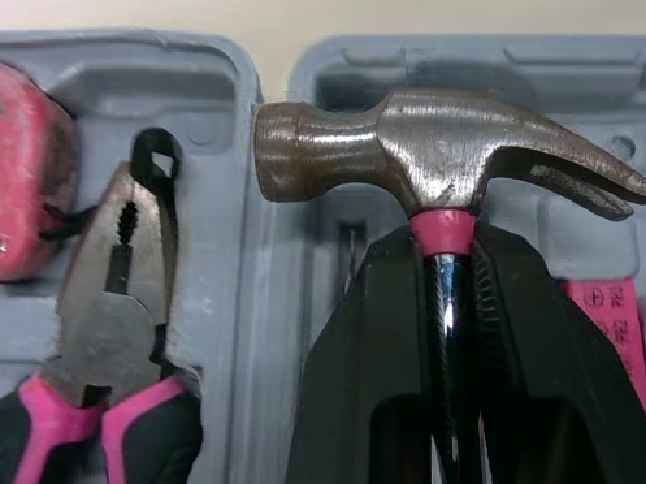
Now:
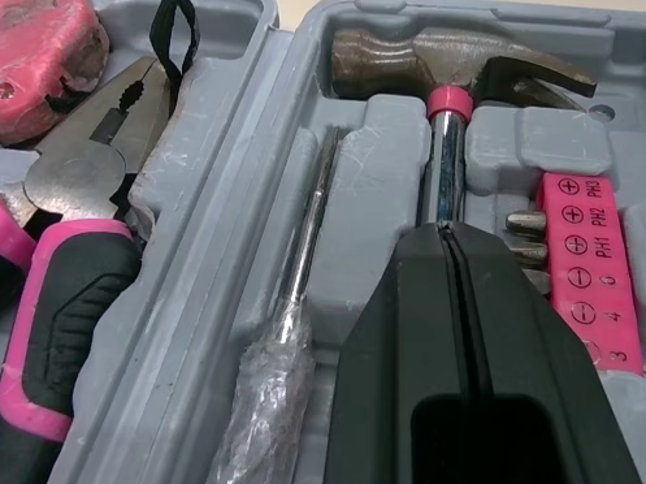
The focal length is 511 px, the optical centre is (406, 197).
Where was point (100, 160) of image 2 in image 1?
[125, 316]
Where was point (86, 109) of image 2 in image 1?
[88, 253]
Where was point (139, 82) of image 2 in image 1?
[130, 203]
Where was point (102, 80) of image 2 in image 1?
[80, 176]
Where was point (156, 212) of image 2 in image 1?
[199, 369]
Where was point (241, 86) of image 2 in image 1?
[241, 197]
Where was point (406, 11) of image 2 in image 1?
[405, 60]
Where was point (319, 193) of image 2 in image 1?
hidden
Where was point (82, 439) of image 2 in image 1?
out of view
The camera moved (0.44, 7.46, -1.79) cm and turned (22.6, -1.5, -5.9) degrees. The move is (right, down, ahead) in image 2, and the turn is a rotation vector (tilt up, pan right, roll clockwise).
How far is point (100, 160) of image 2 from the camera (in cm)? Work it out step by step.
Same point in image 1: (125, 316)
Lens distortion: small
With the camera's turn undone = (125, 316) rotated by (-22.6, 1.5, 5.9) degrees = (69, 522)
Shift in y = 522 - 160 = 362 px
Pixels from centre = 522 - 197 = 325 px
Depth = (focal length * move down - pixels from centre * move ahead) / shift = (511 * 7.46 - 325 * (-1.79)) / 362 = (3812.06 - (-581.75)) / 362 = 4393.81 / 362 = 12.1 cm
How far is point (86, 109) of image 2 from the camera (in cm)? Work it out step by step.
Same point in image 1: (88, 253)
Lens distortion: small
With the camera's turn undone = (88, 253) rotated by (-22.6, 1.5, 5.9) degrees = (55, 437)
Shift in y = 437 - 109 = 328 px
Pixels from centre = 437 - 197 = 240 px
Depth = (focal length * move down - pixels from centre * move ahead) / shift = (511 * 7.46 - 240 * (-1.79)) / 328 = (3812.06 - (-429.6)) / 328 = 4241.66 / 328 = 12.9 cm
